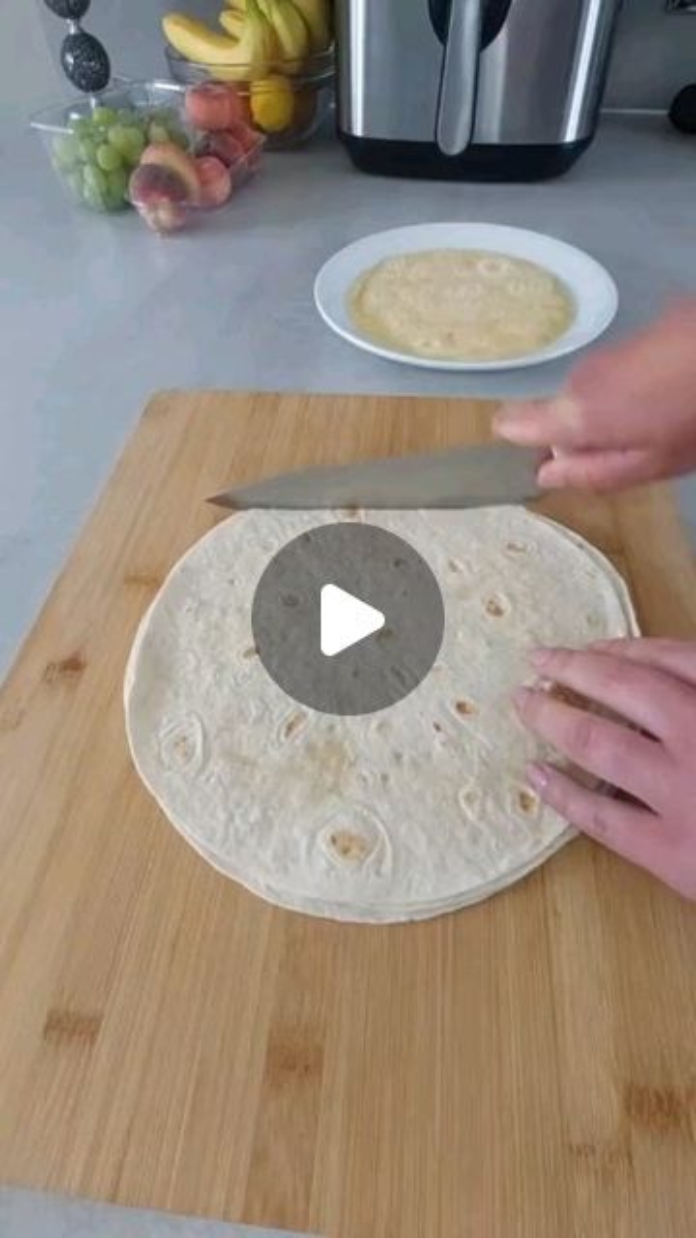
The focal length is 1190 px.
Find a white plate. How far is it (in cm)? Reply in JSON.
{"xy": [470, 236], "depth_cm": 101.6}
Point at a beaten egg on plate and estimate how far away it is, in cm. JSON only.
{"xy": [461, 304], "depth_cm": 94.5}
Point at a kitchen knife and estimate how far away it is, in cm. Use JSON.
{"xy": [403, 482], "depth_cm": 80.4}
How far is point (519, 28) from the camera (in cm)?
98.8
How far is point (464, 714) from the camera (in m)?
0.714
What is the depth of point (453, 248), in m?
1.011
